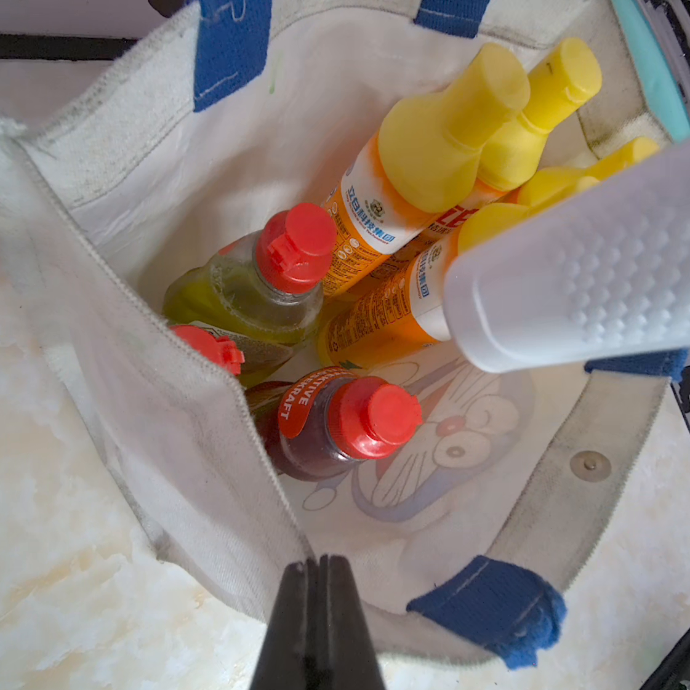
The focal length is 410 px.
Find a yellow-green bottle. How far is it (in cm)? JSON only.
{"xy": [250, 296], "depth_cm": 18.3}
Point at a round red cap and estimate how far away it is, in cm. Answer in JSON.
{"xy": [295, 247], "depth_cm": 15.6}
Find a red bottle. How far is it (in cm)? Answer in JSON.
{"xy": [340, 419], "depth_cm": 15.9}
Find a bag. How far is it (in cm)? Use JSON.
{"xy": [221, 127], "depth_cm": 16.6}
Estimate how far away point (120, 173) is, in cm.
12.6
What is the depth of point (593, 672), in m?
0.42
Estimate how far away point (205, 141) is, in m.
0.16
